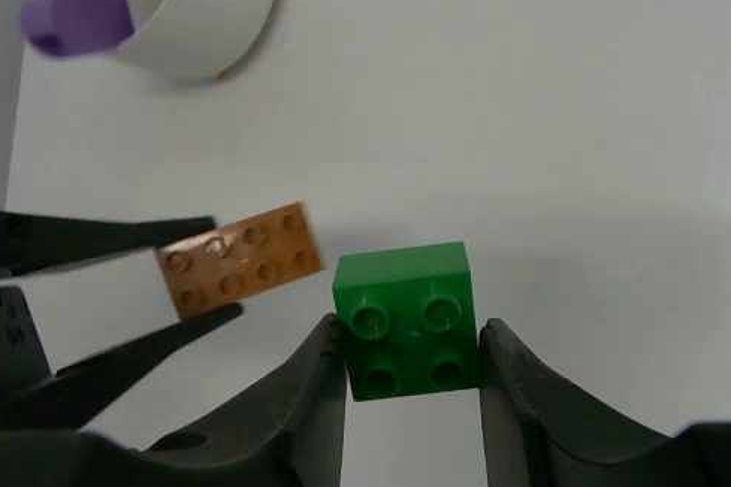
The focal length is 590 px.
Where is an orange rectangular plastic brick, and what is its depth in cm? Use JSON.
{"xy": [241, 260], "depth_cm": 24.1}
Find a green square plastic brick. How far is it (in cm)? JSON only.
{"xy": [404, 318], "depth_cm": 13.1}
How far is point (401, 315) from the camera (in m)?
0.13
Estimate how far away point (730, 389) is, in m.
0.28
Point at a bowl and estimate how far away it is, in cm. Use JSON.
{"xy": [219, 0], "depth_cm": 37.3}
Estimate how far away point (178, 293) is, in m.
0.24
